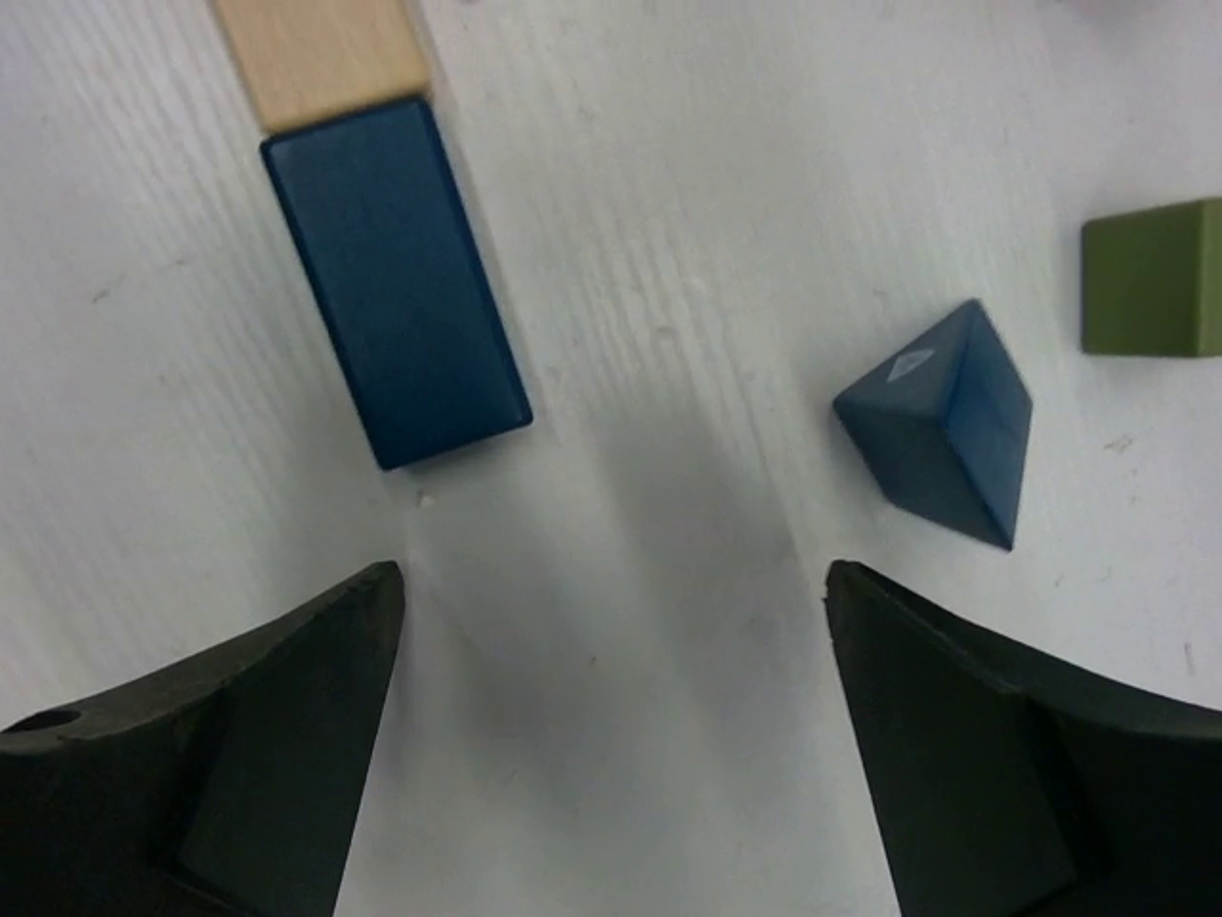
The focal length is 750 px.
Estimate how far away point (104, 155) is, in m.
0.13
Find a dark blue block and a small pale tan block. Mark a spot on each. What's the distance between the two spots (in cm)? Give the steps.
Dark blue block: pixel (367, 190), depth ~ 12.8 cm
Small pale tan block: pixel (316, 58), depth ~ 12.3 cm
Offset across the image ~ 2.1 cm
Depth offset = 12.8 - 12.3 = 0.5 cm
Straight-line distance = sqrt(offset across the image**2 + depth offset**2) = sqrt(2.1**2 + 0.5**2) = 2.2 cm
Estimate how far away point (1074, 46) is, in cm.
15.9
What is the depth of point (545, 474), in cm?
15.3
